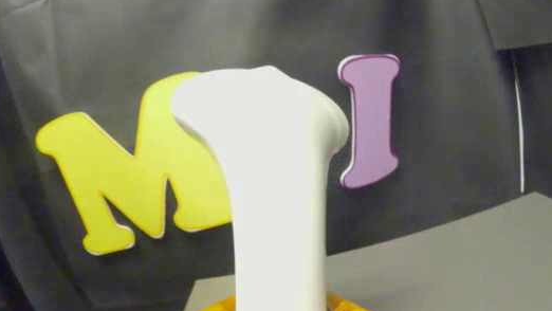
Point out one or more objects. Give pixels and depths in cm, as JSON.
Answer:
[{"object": "white garment steamer", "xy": [273, 219], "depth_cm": 12.5}, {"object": "grey table", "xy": [510, 272], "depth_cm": 28.3}]

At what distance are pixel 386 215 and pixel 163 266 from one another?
515mm

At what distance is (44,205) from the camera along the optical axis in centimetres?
53.8

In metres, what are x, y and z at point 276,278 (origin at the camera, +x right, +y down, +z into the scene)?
(0.000, 0.050, 0.113)

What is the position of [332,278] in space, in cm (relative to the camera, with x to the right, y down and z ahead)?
(6.7, 17.0, 38.3)

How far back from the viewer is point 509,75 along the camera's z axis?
595mm

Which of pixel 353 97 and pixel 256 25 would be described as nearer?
pixel 256 25

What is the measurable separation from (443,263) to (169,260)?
492 millimetres

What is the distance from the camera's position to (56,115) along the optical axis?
51.9cm

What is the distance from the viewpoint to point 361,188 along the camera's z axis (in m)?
0.735

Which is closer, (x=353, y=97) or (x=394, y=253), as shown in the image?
(x=394, y=253)

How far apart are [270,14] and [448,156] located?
52.5cm

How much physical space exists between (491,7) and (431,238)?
1.765ft

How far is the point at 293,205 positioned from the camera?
128 millimetres

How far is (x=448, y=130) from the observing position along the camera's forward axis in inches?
27.47

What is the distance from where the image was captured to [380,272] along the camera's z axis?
0.371 metres

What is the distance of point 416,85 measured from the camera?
685mm

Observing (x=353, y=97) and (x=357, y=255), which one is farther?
(x=353, y=97)
